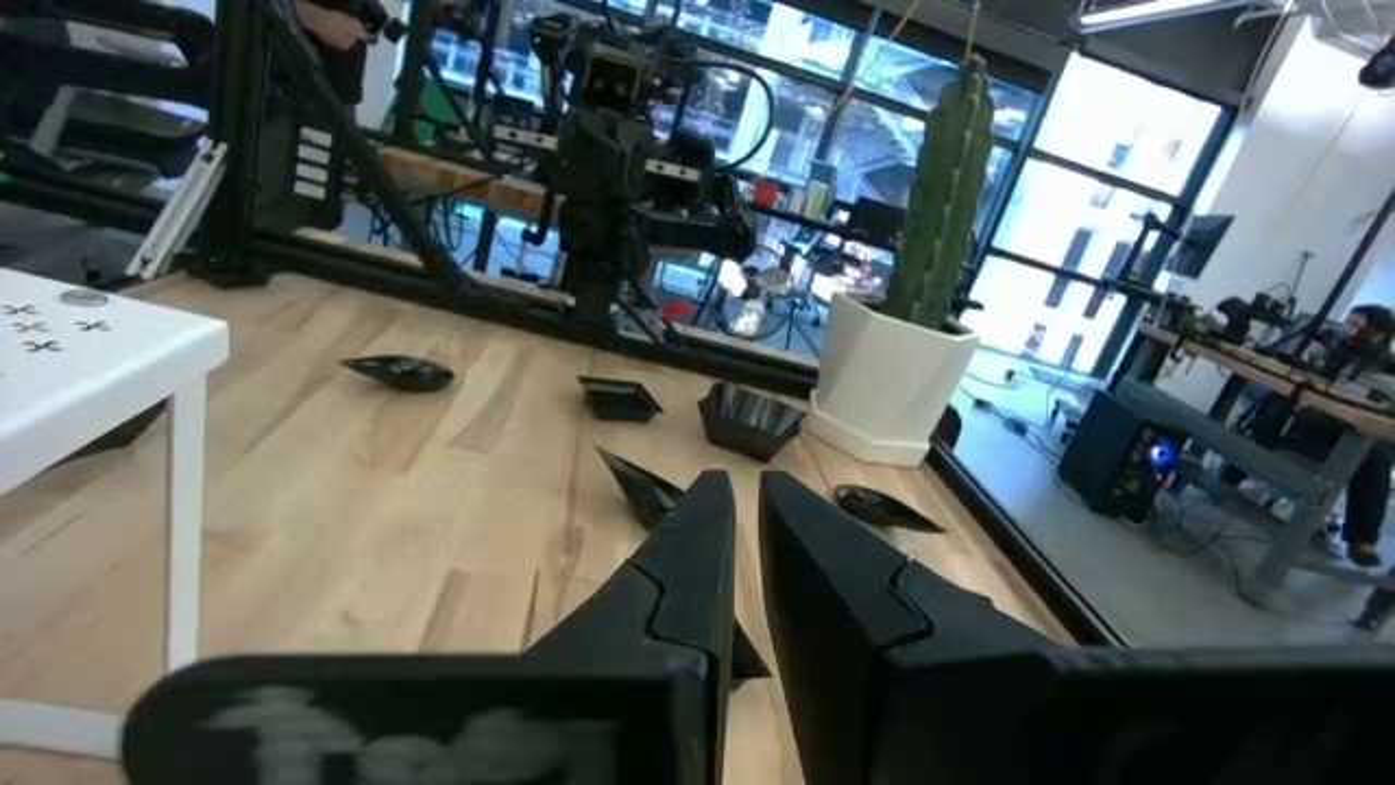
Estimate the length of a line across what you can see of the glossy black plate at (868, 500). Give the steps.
Physical size ≈ 7.3 cm
Edge pixels: (835, 488), (921, 531)
Size in pixels = √((921 − 835)² + (531 − 488)²) = 96 px
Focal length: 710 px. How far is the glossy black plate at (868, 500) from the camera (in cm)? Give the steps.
Distance from the camera = focal length × physical size / size in pixels = 710 × 7.3 / 96 = 54.0 cm
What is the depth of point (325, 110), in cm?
66.3
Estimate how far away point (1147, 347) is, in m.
3.768
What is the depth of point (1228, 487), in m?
3.408
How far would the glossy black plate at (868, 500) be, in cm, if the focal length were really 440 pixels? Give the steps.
Distance from the camera = focal length × physical size / size in pixels = 440 × 7.3 / 96 = 33.5 cm
